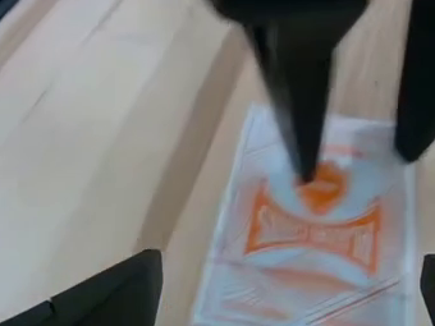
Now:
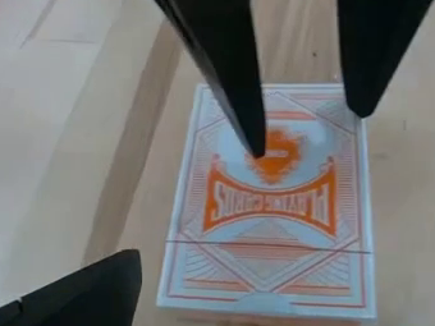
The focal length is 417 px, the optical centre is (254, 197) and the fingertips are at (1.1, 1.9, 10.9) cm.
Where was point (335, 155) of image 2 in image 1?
[382, 195]
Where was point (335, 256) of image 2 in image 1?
[374, 296]
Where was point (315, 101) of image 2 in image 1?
[367, 138]
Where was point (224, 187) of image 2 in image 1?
[270, 212]
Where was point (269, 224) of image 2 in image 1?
[311, 255]
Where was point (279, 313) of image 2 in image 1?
out of view
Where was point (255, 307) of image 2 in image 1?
out of view
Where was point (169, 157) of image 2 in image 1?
[220, 173]
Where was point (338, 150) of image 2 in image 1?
[385, 190]
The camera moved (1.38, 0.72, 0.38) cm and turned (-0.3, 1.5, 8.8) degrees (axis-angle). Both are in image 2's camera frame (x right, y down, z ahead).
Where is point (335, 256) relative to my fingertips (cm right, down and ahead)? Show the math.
In image 1: (374, 296)
Lens distortion: small
With the camera's turn undone = (374, 296) rotated by (0.3, -1.5, -8.8) degrees = (376, 274)
Shift in x = 376 − 335 = 41 px
Pixels from centre = 376 − 254 = 122 px
Depth = (focal length × move right − pixels from centre × move ahead) ÷ shift = (417 × 1.38 − 122 × 0.38) ÷ 41 = (575.46 − 46.36) ÷ 41 = 529.1 ÷ 41 = 12.9 cm
Right of the camera = (x − centre x) × depth ÷ focal length = (335 − 254) × 12.9 ÷ 417 = 2.5 cm
Down from the camera = (y − centre y) × depth ÷ focal length = (256 − 197) × 12.9 ÷ 417 = 1.8 cm
From the fingertips = (right, down, depth) − fingertips = (2.5, 1.8, 12.9) − (1.1, 1.9, 10.9) = (1.4, -0.1, 2.0) cm
Between the fingers? no
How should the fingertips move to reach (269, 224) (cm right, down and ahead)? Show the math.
In image 1: (311, 255)
Lens distortion: small
With the camera's turn undone = (311, 255) rotated by (0.3, -1.5, -8.8) degrees = (308, 244)
Shift in x = 308 − 269 = 39 px
Pixels from centre = 308 − 254 = 54 px
Depth = (focal length × move right − pixels from centre × move ahead) ÷ shift = (417 × 1.38 − 54 × 0.38) ÷ 39 = (575.46 − 20.52) ÷ 39 = 554.94 ÷ 39 = 14.2 cm
Right of the camera = (x − centre x) × depth ÷ focal length = (269 − 254) × 14.2 ÷ 417 = 0.5 cm
Down from the camera = (y − centre y) × depth ÷ focal length = (224 − 197) × 14.2 ÷ 417 = 0.9 cm
From the fingertips = (right, down, depth) − fingertips = (0.5, 0.9, 14.2) − (1.1, 1.9, 10.9) = (-0.6, -1.0, 3.3) cm
Between the fingers? no
